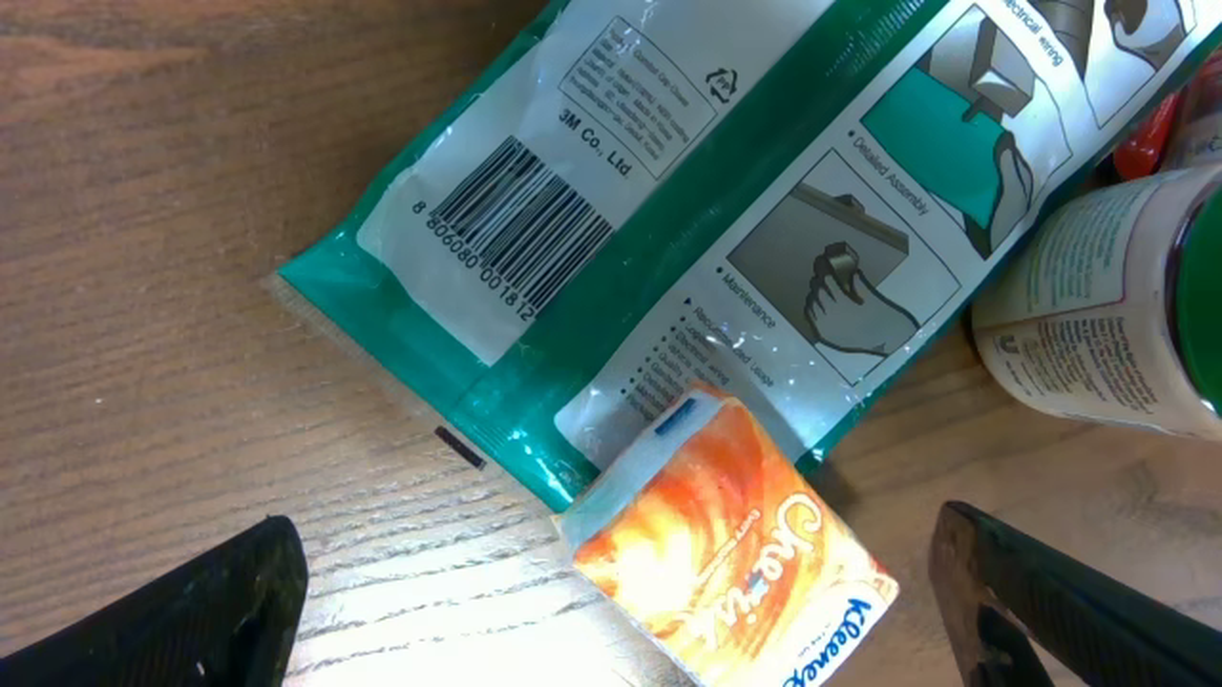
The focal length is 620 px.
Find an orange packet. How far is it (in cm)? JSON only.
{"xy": [715, 546], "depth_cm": 13.4}
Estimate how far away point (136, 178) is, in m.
0.153
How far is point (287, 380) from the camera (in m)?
0.159
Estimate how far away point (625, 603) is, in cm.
13.3
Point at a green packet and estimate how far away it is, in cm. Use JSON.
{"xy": [728, 187], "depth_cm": 15.2}
